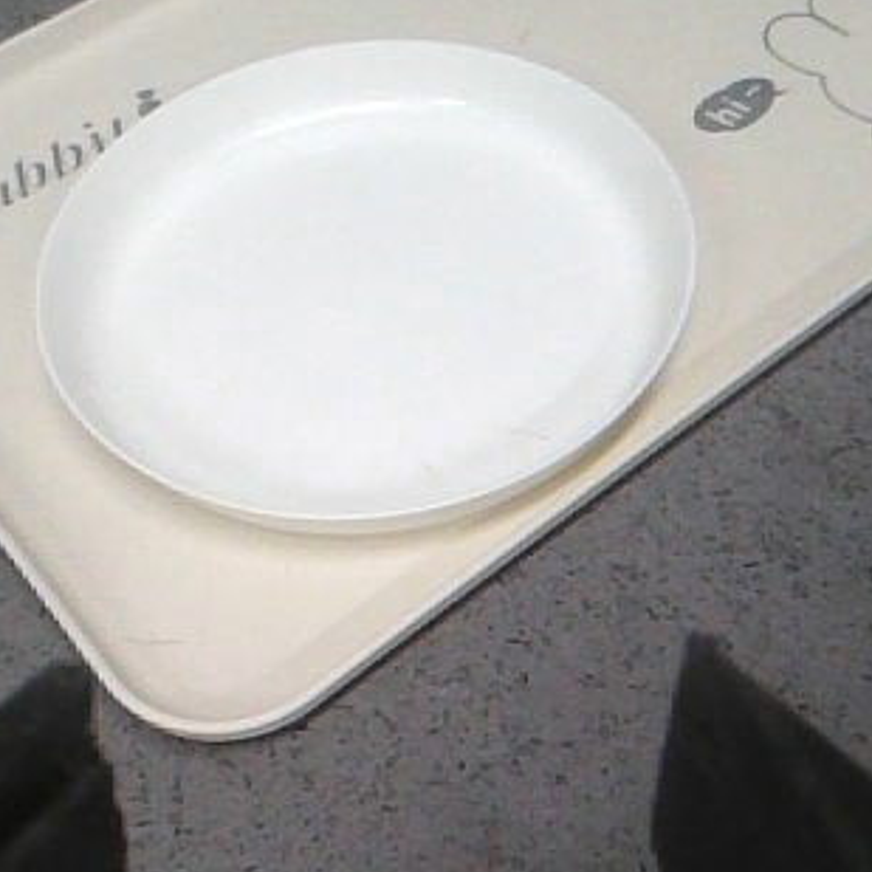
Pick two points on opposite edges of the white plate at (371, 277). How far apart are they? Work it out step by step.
True size ~ 18.1 cm
Edge pixels: (40, 286), (692, 286)
Size in pixels = 692 - 40 = 652 px
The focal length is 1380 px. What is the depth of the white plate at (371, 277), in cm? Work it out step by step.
Depth = focal length * true size / size in pixels = 1380 * 18.1 / 652 = 38.3 cm
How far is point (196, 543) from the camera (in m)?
0.35
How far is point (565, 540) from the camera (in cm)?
34.7
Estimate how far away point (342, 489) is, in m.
0.35
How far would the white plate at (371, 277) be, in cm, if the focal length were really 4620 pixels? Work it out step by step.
Depth = focal length * true size / size in pixels = 4620 * 18.1 / 652 = 128.3 cm
